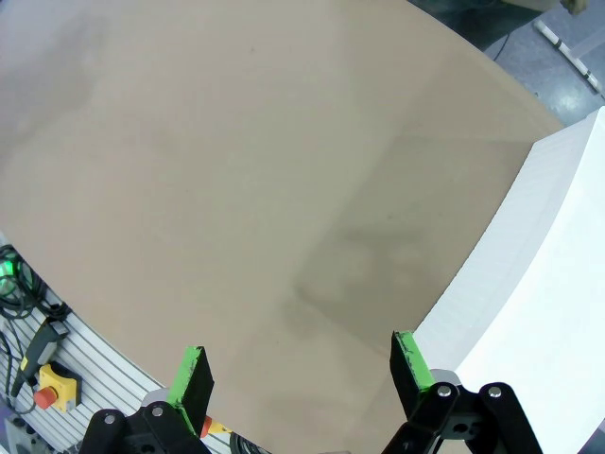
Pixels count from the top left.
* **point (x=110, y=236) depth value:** 441 mm
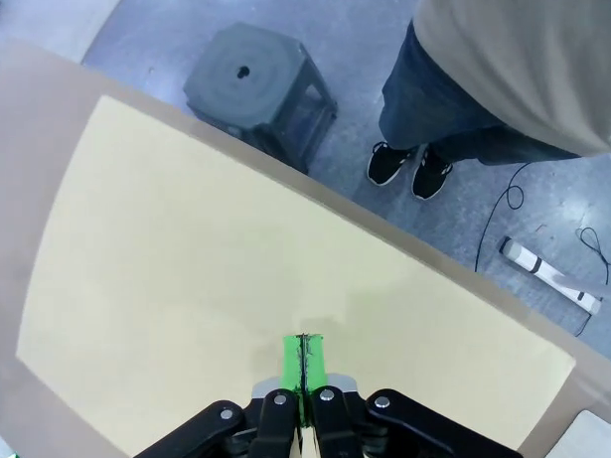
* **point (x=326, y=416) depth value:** 86 mm
